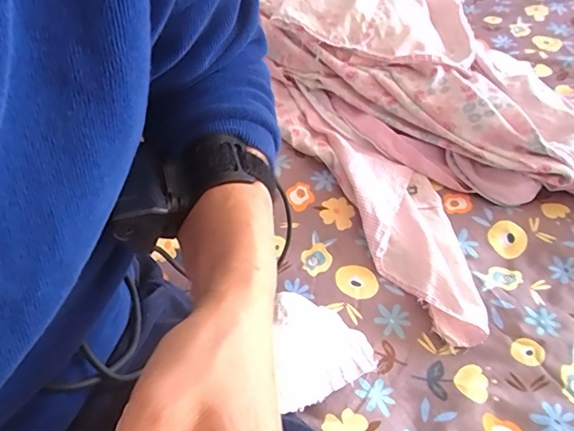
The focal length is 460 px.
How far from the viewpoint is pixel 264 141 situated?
0.299m

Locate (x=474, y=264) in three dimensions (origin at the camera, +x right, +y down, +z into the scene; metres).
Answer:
(0.224, 0.059, 0.541)

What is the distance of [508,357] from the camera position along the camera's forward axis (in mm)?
458

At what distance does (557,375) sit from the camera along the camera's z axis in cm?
44.4

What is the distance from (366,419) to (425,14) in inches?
24.51

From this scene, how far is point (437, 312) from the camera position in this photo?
1.569 feet

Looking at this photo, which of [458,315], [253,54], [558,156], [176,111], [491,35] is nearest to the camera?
[176,111]

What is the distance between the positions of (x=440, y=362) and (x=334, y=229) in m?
0.198

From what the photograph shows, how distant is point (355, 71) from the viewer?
0.682 meters

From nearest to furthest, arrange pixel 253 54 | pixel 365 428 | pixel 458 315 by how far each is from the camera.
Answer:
pixel 253 54 → pixel 365 428 → pixel 458 315

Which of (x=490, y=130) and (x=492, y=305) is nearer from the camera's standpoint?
(x=492, y=305)

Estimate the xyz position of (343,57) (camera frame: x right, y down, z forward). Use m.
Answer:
(0.084, -0.234, 0.693)

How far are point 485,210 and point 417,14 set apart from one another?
0.343 meters

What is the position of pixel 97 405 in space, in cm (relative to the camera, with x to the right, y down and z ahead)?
(-12.9, 13.0, 30.3)

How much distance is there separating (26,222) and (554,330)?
50.1cm

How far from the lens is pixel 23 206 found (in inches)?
7.29

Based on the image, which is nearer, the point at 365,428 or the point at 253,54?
the point at 253,54

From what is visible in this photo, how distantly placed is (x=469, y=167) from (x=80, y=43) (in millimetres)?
557

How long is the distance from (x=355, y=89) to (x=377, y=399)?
44.2 centimetres

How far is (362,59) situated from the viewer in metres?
0.685

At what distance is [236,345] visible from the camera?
0.632 ft

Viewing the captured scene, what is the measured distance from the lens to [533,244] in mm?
567

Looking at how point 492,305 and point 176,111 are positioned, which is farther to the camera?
point 492,305
